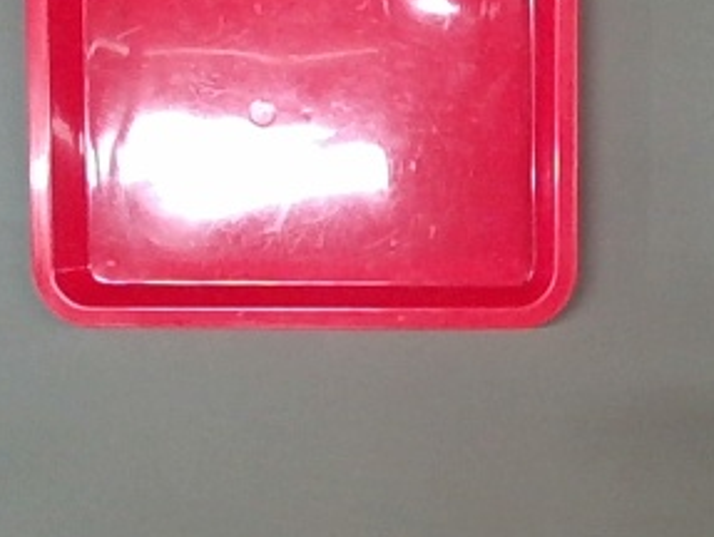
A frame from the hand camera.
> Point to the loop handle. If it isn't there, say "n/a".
n/a
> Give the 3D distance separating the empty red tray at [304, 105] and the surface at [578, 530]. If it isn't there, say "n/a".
It comes to 32.2 centimetres.
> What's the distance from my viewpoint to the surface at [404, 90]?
60.7 centimetres, roughly.
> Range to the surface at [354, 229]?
Around 61.7 centimetres.
